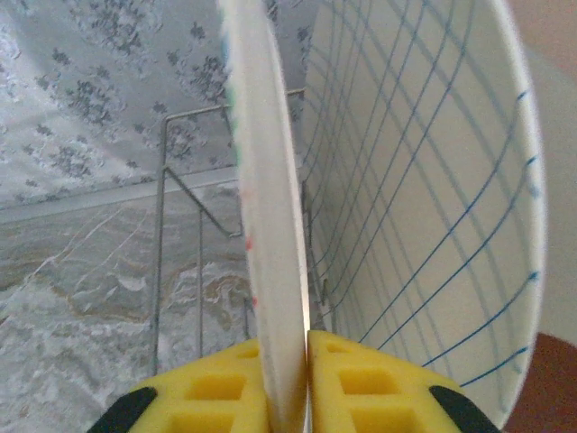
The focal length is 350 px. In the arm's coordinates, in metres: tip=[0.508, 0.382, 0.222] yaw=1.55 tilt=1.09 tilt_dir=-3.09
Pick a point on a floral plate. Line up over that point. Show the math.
Floral plate: at (266, 226)
Where the gripper would land: (293, 350)
Gap right in the image ~ 0.003 m
Gap up in the image ~ 0.006 m
Image right, in the arm's axes = (cos(yaw), sin(yaw)) = (cos(1.55), sin(1.55)) = (0.021, 1.000)
Image up, in the arm's axes = (-sin(yaw), cos(yaw)) = (-1.000, 0.021)
Move = gap right * image right + gap up * image up = 0.003 * (0.021, 1.000) + 0.006 * (-1.000, 0.021) = (-0.006, 0.003) m
New position = tip + move = (0.508, 0.382) + (-0.006, 0.003) = (0.502, 0.385) m
Distance to move = sqrt((-0.006)**2 + 0.003**2) = 0.007 m
Lined up already (within 0.02 m)? 0.007 < 0.02, so yes
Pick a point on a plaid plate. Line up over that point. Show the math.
Plaid plate: at (424, 226)
Where the gripper would land: (293, 350)
Gap right in the image ~ 0.050 m
Gap up in the image ~ 0.051 m
Image right, in the arm's axes = (cos(yaw), sin(yaw)) = (cos(1.55), sin(1.55)) = (0.021, 1.000)
Image up, in the arm's axes = (-sin(yaw), cos(yaw)) = (-1.000, 0.021)
Move = gap right * image right + gap up * image up = 0.050 * (0.021, 1.000) + 0.051 * (-1.000, 0.021) = (-0.050, 0.051) m
New position = tip + move = (0.508, 0.382) + (-0.050, 0.051) = (0.458, 0.433) m
Distance to move = sqrt((-0.050)**2 + 0.051**2) = 0.071 m
Lined up already (within 0.02 m)? 0.071 >= 0.02, so no
